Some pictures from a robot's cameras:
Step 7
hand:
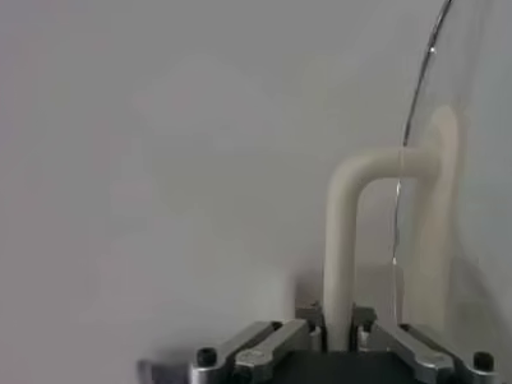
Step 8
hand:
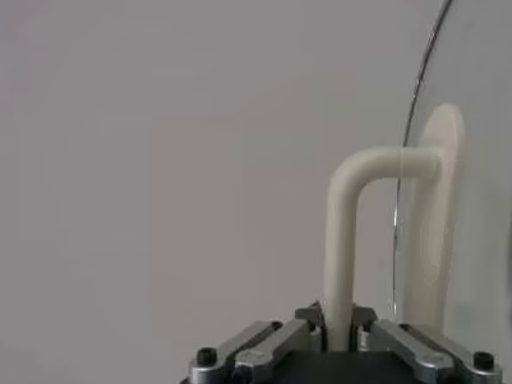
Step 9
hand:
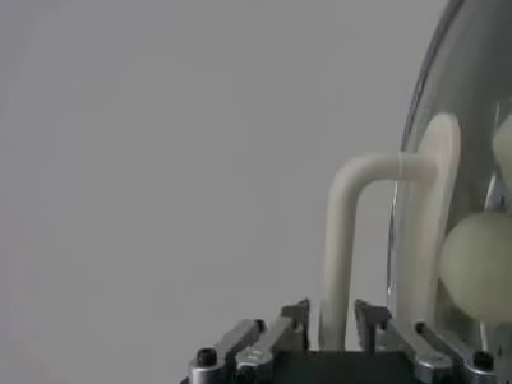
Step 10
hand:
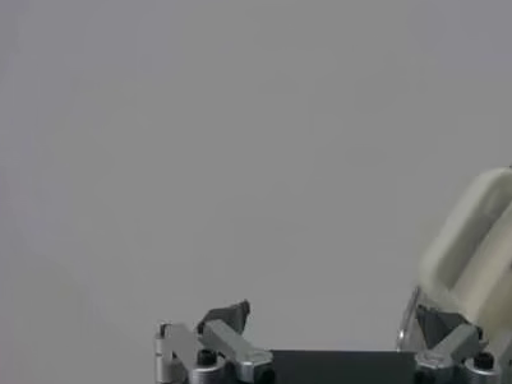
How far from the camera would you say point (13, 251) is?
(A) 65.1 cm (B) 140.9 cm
(A) 65.1 cm
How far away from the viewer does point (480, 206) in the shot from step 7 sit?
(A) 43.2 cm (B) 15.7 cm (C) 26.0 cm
(A) 43.2 cm
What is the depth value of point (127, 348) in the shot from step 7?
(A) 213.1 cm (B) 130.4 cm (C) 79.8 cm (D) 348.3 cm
(C) 79.8 cm
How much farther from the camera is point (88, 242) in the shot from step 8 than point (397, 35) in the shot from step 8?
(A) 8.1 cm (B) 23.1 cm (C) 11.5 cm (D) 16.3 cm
(C) 11.5 cm
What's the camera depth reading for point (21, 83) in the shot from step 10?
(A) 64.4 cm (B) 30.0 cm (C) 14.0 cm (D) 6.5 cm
(A) 64.4 cm
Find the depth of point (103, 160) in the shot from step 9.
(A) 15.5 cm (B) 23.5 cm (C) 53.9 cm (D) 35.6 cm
(C) 53.9 cm
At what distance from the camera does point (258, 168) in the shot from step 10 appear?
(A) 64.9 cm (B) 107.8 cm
(A) 64.9 cm
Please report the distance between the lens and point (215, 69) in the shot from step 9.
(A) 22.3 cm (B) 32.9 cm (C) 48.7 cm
(C) 48.7 cm
